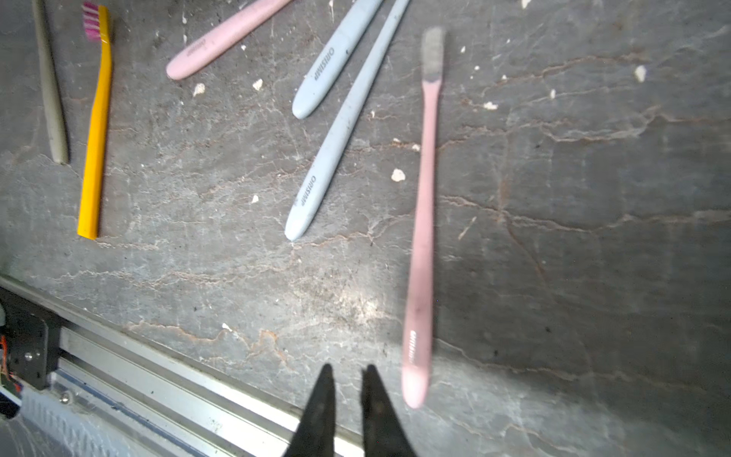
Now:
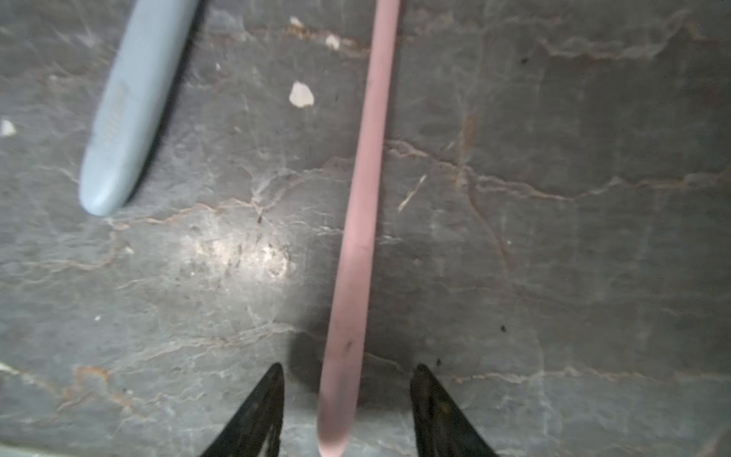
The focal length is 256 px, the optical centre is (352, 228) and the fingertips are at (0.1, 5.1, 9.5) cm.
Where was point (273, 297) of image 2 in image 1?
[377, 293]
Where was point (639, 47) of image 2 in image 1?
[624, 131]
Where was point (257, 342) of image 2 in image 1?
[365, 324]
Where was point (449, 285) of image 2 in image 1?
[499, 291]
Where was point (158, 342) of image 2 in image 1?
[307, 318]
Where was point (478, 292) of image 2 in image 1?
[523, 298]
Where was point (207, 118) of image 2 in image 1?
[347, 189]
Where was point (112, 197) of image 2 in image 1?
[299, 230]
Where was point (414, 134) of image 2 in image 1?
[466, 192]
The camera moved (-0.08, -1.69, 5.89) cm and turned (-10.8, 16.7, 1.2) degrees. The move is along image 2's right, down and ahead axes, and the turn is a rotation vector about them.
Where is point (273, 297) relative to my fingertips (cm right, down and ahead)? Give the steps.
Match in image 1: (377, 293)
Lens distortion: small
Without the rotation = (377, 293) rotated by (10.8, -16.7, -1.2) degrees = (303, 244)
Parallax in y = 244 - 297 = -53 px
Pixels from centre = 244 - 228 = 16 px
Depth = (focal length * move down - pixels from centre * move ahead) / parallax = (256 * (-1.69) - 16 * 5.89) / (-53) = (-432.64 - 94.24) / (-53) = -526.88 / (-53) = 9.9 cm
Right of the camera ~ -3.0 cm
Down from the camera ~ 2.5 cm
Offset = (right, down, depth) - fingertips = (-3.0, 2.5, 9.9) - (0.1, 5.1, 9.5) = (-3.1, -2.6, 0.4) cm
Is that point where the fingertips would close? no
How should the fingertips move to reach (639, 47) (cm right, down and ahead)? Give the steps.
Match in image 1: (624, 131)
Lens distortion: small
Without the rotation = (624, 131) rotated by (10.8, -16.7, -1.2) degrees = (512, 96)
Parallax in x = 512 - 639 = -127 px
Pixels from centre = 512 - 352 = 160 px
Depth = (focal length * move right - pixels from centre * move ahead) / parallax = (256 * (-0.08) - 160 * 5.89) / (-127) = (-20.48 - 942.4) / (-127) = -962.88 / (-127) = 7.6 cm
Right of the camera ~ 8.5 cm
Down from the camera ~ -5.0 cm
Offset = (right, down, depth) - fingertips = (8.5, -5.0, 7.6) - (0.1, 5.1, 9.5) = (8.4, -10.1, -1.9) cm
Is that point where the fingertips would close? no
